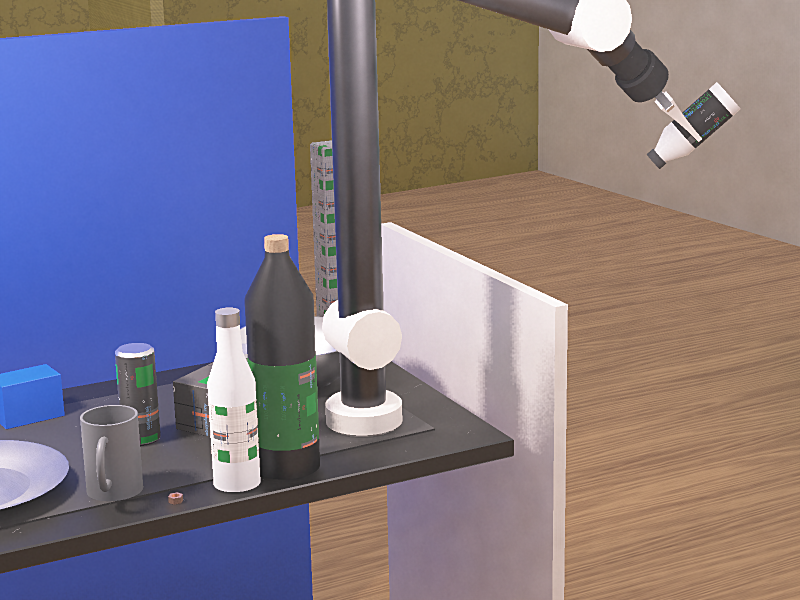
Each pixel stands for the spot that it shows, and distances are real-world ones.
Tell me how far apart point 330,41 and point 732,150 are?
398.4 centimetres

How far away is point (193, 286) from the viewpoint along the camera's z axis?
2.617 m

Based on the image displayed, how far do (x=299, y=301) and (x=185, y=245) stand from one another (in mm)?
751

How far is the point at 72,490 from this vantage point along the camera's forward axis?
1925 mm

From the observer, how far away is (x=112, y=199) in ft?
8.236

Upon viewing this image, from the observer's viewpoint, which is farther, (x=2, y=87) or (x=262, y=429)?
(x=2, y=87)

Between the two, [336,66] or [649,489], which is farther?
[649,489]

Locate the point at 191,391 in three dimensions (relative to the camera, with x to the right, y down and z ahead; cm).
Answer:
(-28.8, 12.6, 208.2)

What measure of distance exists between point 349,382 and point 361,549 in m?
1.222

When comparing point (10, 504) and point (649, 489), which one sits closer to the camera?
point (10, 504)

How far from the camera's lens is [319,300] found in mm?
3586

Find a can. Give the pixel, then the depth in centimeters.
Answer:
(139, 387), 203.2 centimeters

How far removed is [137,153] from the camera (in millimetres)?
2510

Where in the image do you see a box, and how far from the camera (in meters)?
(30, 396), 2.138 meters

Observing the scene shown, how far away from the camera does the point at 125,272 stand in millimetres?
2553

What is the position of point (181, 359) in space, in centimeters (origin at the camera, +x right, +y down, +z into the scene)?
(-38.3, 10.4, 264.2)

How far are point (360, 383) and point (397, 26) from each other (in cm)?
436.1

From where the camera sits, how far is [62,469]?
1.939 metres

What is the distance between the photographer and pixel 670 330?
459.1 centimetres
